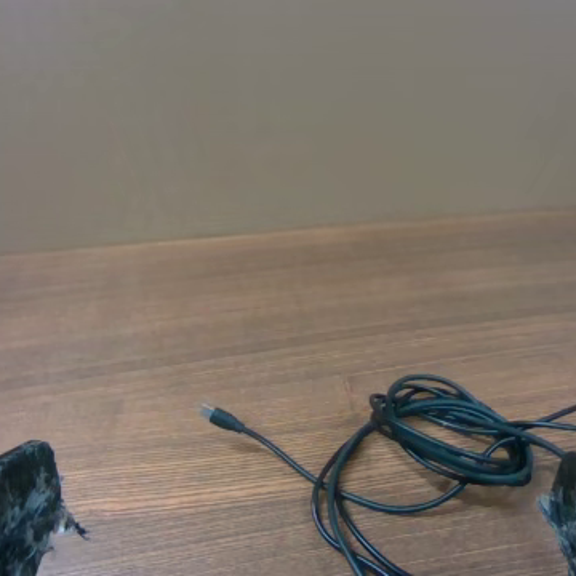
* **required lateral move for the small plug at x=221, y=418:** left
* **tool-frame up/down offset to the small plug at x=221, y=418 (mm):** down by 151
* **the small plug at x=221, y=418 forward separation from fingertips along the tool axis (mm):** 194
